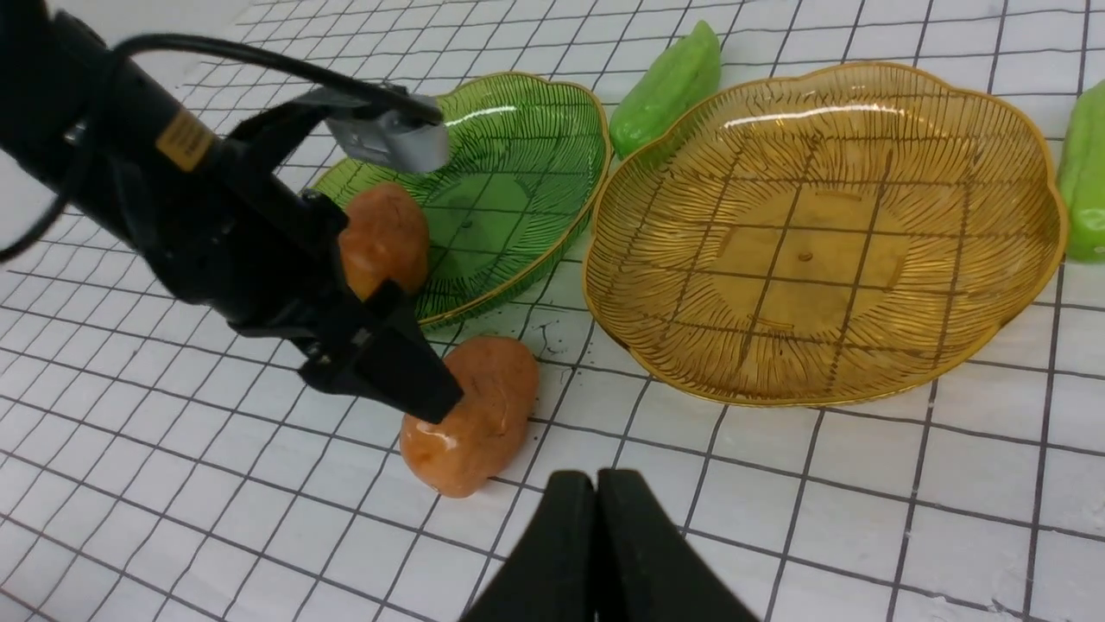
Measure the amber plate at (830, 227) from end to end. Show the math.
Real size ≈ 24.7 cm
Endpoints: (584, 282), (1058, 194)
Apparent size = √((1058 − 584)² + (282 − 194)²) = 482 px
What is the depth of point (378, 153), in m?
0.354
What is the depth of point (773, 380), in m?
0.418
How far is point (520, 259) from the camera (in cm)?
54.4
